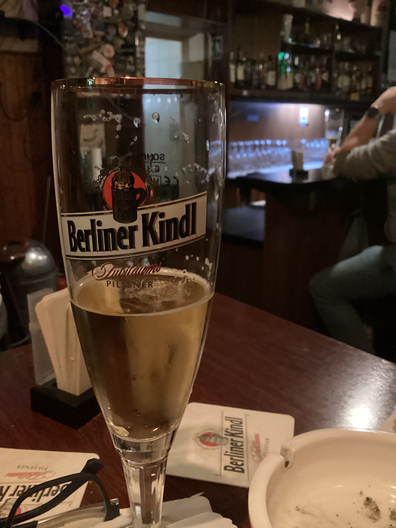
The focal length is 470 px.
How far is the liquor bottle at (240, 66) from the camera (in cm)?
392.5
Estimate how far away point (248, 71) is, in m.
3.938
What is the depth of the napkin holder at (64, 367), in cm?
43.1
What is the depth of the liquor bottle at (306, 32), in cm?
426.9
